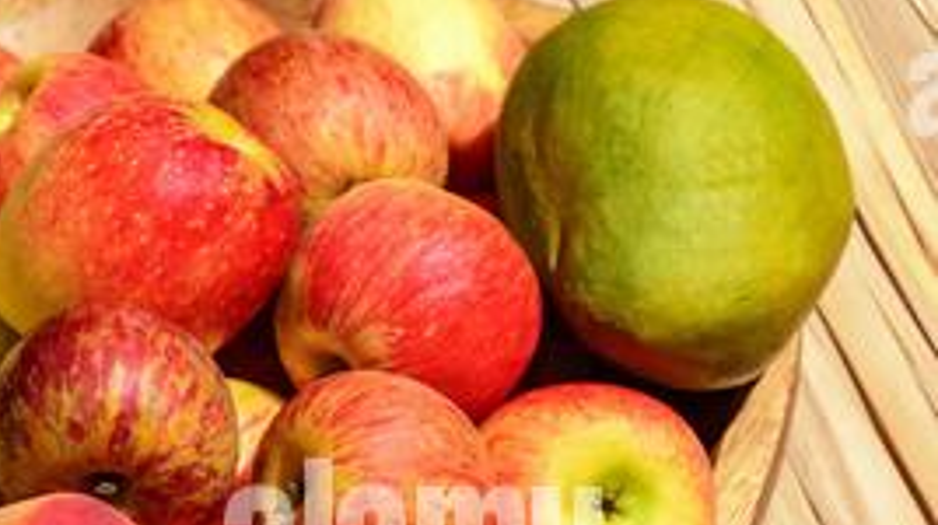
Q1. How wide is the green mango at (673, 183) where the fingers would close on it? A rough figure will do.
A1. 9 cm

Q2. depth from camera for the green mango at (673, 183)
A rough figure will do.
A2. 99 cm

